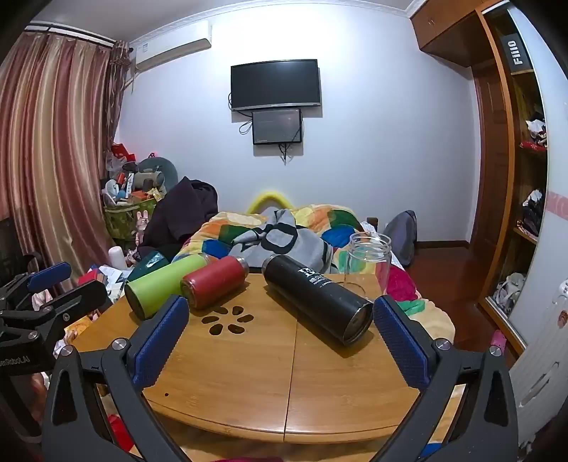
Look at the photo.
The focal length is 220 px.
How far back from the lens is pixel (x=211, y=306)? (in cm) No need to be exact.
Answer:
35cm or so.
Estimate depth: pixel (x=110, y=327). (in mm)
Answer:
Pixel (x=110, y=327) sits about 268mm away.
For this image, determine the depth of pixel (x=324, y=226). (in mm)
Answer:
1004mm, roughly.
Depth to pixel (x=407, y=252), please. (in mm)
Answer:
About 1614mm.
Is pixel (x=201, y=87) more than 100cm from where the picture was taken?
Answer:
Yes.
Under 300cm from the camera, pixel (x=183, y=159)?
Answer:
Yes.
